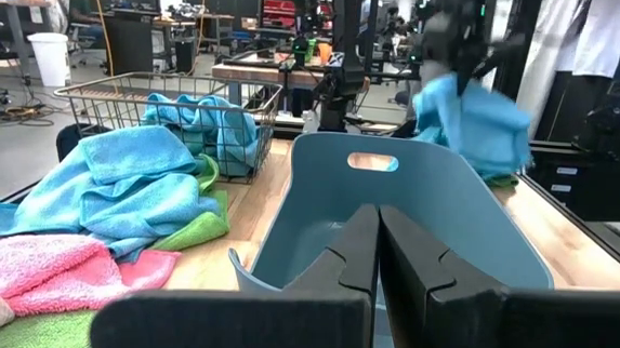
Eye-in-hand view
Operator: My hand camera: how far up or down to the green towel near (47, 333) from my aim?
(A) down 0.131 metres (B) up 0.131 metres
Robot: A
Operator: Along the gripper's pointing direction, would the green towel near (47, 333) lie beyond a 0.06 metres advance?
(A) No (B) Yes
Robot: B
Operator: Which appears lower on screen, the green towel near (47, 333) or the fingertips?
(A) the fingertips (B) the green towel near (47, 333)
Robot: B
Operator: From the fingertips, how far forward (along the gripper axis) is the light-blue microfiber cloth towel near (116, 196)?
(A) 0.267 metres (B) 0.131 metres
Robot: A
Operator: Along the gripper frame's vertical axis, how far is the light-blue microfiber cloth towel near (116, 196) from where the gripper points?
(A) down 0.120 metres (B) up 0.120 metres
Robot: A
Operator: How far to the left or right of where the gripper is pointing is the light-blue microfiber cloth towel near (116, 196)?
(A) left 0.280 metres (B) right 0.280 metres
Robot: A
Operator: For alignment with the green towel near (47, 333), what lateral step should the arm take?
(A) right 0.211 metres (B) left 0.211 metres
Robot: B
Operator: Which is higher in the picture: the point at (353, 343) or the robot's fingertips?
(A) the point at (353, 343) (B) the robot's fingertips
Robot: B
